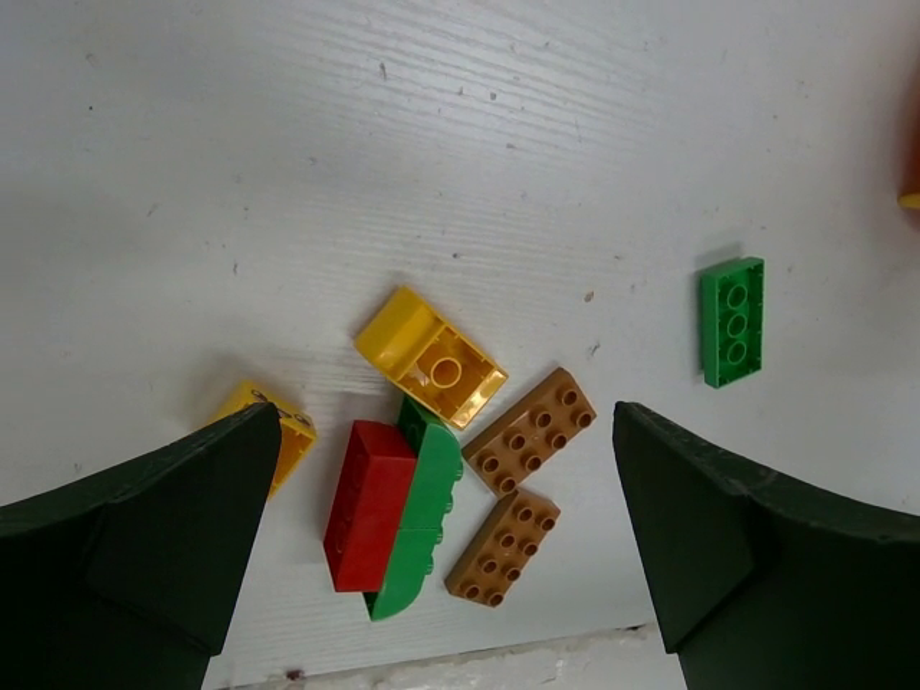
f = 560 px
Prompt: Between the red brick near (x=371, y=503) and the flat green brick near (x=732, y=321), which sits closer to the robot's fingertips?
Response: red brick

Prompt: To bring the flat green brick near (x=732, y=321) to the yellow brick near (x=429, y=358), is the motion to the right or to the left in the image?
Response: left

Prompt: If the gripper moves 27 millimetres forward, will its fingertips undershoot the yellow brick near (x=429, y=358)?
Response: Yes

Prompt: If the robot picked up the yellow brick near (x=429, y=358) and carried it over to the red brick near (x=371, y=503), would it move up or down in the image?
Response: down

